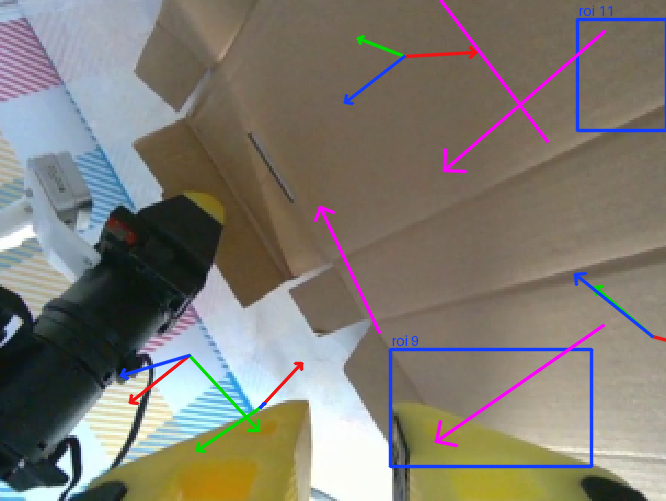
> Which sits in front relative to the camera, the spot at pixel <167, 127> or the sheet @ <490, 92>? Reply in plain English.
The nearer one is the sheet @ <490, 92>.
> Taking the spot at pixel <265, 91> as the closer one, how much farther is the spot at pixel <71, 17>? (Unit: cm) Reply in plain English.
The spot at pixel <71, 17> is farther by 15.2 centimeters.
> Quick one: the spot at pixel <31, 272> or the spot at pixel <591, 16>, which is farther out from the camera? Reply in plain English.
The spot at pixel <31, 272> sits farther back.
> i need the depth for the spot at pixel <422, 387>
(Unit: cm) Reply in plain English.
Approximately 36.5 centimeters.
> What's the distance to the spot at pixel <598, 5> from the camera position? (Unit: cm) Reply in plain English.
Its depth is about 17.1 centimeters.
